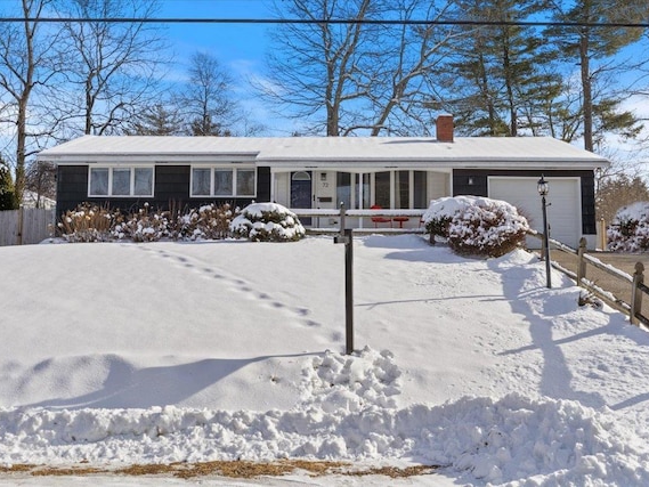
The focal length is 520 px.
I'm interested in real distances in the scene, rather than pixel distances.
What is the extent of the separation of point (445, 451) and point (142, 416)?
278 cm

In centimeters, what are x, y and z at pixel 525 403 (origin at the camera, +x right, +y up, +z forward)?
(183, -146, 475)

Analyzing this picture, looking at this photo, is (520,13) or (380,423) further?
(520,13)

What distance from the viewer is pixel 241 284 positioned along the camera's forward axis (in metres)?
8.68

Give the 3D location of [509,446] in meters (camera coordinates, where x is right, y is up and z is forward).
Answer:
(1.52, -1.67, 4.27)

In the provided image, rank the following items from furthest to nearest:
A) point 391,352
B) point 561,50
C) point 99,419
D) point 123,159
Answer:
point 561,50 > point 123,159 > point 391,352 > point 99,419

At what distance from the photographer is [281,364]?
19.7 ft

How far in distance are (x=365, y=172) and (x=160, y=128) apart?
17.5 metres

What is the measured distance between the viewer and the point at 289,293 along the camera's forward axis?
27.4 ft

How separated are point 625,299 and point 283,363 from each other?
6.31 meters

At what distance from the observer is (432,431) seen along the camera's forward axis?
4.78m

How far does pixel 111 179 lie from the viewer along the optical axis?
16.9m

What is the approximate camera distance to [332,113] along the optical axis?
28.4 m

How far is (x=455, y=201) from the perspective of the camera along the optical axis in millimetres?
11520

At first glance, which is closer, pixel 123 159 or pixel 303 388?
pixel 303 388

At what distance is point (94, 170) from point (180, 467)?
14.8 meters

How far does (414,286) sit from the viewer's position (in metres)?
8.97

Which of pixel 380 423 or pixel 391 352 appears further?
pixel 391 352

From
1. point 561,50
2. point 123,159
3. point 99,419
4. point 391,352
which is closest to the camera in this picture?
point 99,419

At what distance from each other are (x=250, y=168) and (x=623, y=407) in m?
13.6

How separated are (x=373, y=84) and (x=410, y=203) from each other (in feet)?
44.2

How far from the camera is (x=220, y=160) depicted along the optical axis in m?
16.5

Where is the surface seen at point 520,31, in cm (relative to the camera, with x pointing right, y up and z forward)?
(1074, 1161, 2847)
